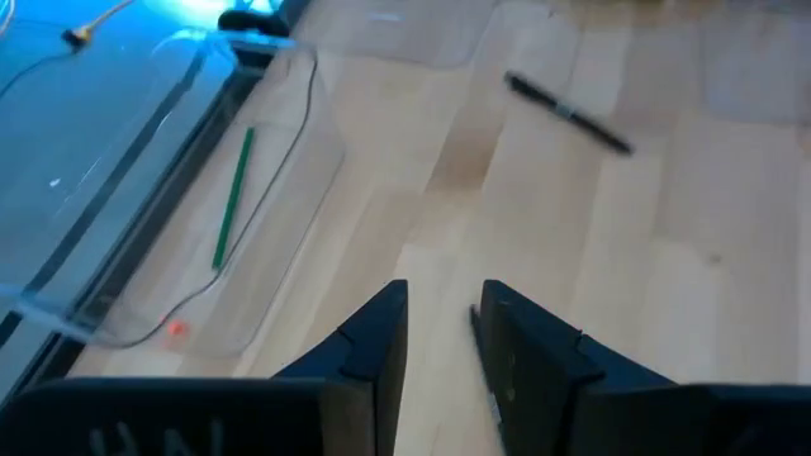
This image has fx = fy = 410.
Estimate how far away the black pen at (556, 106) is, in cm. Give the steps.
Physical size ≈ 14.4 cm
Opposite edges: (504, 75), (632, 150)
Apparent size = √((632 - 504)² + (150 - 75)²) = 148 px
Distance = focal length × physical size / apparent size = 410 × 14.4 / 148 = 39.9 cm
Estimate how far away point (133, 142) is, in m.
0.459
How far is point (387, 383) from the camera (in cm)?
7.3
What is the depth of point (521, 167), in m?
0.366
